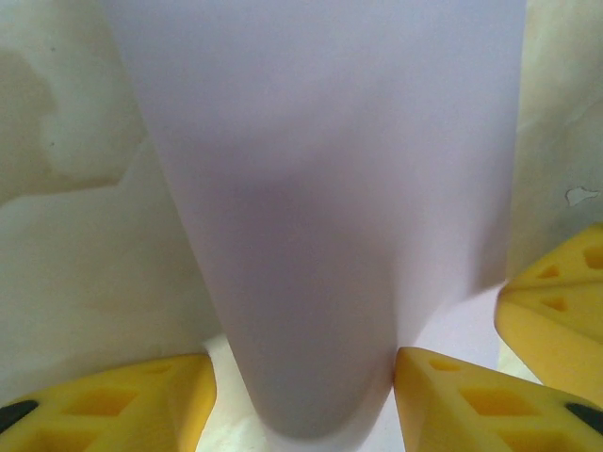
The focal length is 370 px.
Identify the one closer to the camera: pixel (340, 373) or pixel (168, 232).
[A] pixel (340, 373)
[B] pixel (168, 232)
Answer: [B] pixel (168, 232)
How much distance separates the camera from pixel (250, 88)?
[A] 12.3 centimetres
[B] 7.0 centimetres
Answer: [B] 7.0 centimetres
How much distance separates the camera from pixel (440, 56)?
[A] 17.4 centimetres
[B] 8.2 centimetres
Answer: [B] 8.2 centimetres
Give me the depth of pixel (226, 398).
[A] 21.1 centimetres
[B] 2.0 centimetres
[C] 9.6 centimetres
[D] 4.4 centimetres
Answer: [C] 9.6 centimetres
